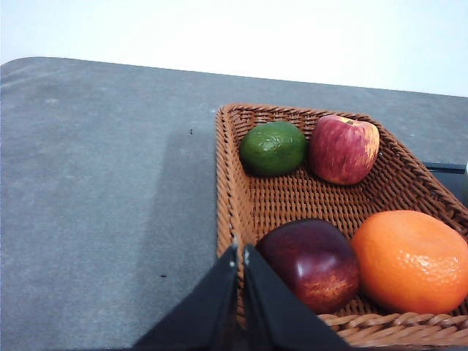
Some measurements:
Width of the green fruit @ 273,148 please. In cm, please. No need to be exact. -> 7 cm.
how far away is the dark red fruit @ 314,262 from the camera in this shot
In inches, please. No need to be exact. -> 8 in.
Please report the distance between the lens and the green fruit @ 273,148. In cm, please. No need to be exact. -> 33 cm.
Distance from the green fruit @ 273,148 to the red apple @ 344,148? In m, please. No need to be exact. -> 0.07 m.
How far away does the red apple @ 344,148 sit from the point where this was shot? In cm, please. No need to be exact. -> 33 cm.
